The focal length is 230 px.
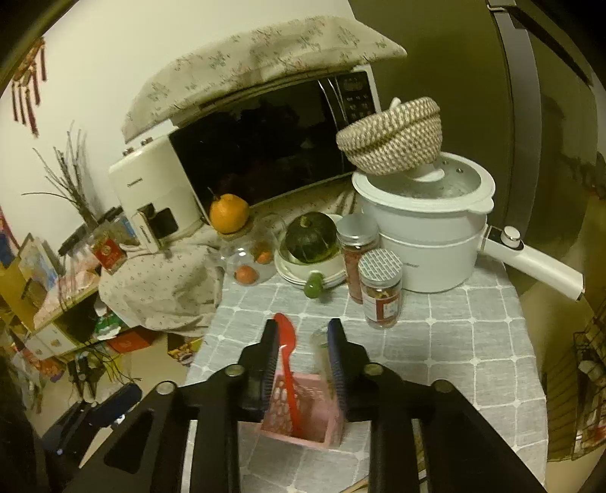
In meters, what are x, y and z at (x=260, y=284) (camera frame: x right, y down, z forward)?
(-0.095, 0.038, 0.491)

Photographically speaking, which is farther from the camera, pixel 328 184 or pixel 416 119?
pixel 328 184

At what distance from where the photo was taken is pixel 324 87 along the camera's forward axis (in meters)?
0.369

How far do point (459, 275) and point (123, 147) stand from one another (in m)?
1.025

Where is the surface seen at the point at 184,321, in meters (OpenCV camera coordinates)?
(-0.376, 0.171, 0.649)

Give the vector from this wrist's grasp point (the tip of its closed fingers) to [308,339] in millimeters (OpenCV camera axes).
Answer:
(6, 81, 236)

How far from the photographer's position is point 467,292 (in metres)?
0.328

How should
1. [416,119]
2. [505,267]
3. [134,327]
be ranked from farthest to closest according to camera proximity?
[134,327] > [505,267] > [416,119]

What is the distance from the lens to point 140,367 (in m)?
0.779

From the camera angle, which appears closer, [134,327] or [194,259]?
[194,259]

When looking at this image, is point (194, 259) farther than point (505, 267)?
Yes

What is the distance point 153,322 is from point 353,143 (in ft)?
2.426

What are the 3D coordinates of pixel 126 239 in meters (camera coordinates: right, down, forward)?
(-0.581, -0.089, 0.595)

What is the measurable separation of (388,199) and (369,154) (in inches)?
2.93

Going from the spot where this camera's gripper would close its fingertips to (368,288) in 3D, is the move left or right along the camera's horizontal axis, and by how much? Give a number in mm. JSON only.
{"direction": "right", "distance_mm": 80}

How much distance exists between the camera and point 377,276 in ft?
0.897

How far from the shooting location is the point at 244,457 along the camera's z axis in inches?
9.35

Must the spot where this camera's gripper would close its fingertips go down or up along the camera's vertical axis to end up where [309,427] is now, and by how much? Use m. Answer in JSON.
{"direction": "down", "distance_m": 0.175}

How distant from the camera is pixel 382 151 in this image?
272 millimetres

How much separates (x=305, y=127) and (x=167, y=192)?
0.371m

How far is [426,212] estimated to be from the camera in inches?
9.51

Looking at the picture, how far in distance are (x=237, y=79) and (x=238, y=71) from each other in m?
0.017

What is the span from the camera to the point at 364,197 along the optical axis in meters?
0.303

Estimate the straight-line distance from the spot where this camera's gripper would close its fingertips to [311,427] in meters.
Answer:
0.215

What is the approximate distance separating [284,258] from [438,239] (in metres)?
0.257

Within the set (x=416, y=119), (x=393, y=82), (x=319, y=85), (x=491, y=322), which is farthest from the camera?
(x=393, y=82)

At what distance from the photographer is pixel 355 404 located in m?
0.065
